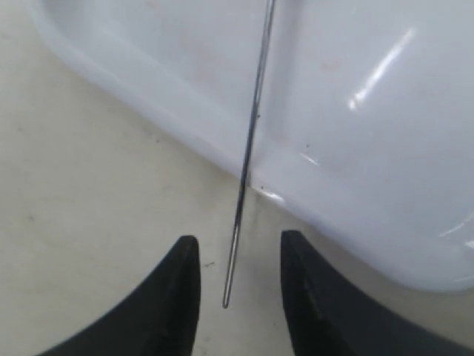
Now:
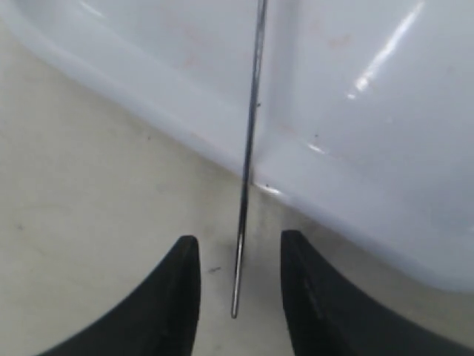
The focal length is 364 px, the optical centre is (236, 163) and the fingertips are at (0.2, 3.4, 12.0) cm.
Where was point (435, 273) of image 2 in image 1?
[407, 272]
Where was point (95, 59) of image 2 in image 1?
[114, 67]
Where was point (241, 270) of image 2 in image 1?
[234, 265]
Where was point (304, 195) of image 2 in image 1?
[296, 198]
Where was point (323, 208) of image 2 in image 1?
[312, 211]
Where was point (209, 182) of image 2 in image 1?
[210, 184]
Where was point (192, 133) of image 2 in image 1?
[197, 137]
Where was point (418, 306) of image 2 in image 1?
[392, 304]
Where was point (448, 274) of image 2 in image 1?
[419, 273]
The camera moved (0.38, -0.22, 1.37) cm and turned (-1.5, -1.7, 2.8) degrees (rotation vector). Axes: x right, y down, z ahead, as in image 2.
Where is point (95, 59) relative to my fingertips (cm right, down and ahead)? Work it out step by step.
Match in image 1: (114, 67)
Lens distortion: small
Without the rotation = (114, 67) rotated by (1.5, 1.7, -2.8) degrees = (120, 64)
Shift in x = 120 - 95 = 25 px
Pixels from centre = 120 - 236 = -116 px
Depth = (focal length * move right - pixels from centre * move ahead) / shift = (364 * 0.38 - (-116) * 1.37) / 25 = (138.32 - (-158.92)) / 25 = 297.24 / 25 = 11.9 cm
Right of the camera = (x - centre x) * depth / focal length = (95 - 236) * 11.9 / 364 = -4.6 cm
Down from the camera = (y - centre y) * depth / focal length = (59 - 163) * 11.9 / 364 = -3.4 cm
Offset = (right, down, depth) - fingertips = (-4.6, -3.4, 11.9) - (0.2, 3.4, 12.0) = (-4.8, -6.8, -0.1) cm
Would closing now pinch that exact spot? no
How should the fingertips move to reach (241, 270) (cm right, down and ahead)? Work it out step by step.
Match in image 1: (234, 265)
Lens distortion: small
Without the rotation = (234, 265) rotated by (1.5, 1.7, -2.8) degrees = (249, 255)
Shift in y = 255 - 270 = -15 px
Pixels from centre = 255 - 163 = 92 px
Depth = (focal length * move down - pixels from centre * move ahead) / shift = (364 * (-0.22) - 92 * 1.37) / (-15) = (-80.08 - 126.04) / (-15) = -206.12 / (-15) = 13.7 cm
Right of the camera = (x - centre x) * depth / focal length = (241 - 236) * 13.7 / 364 = 0.2 cm
Down from the camera = (y - centre y) * depth / focal length = (270 - 163) * 13.7 / 364 = 4.0 cm
Offset = (right, down, depth) - fingertips = (0.2, 4.0, 13.7) - (0.2, 3.4, 12.0) = (0.0, 0.6, 1.7) cm
Would closing now pinch that exact spot? maybe
